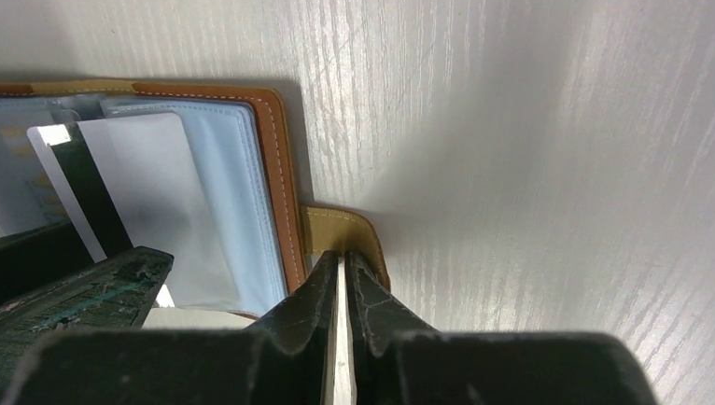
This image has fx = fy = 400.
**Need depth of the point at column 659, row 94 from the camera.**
0.099 metres.

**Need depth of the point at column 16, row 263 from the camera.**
0.147 metres.

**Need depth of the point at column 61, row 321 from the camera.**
0.115 metres.

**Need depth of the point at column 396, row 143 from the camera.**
0.123 metres.

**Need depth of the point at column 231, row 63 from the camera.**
0.125 metres.

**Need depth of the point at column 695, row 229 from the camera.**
0.112 metres.

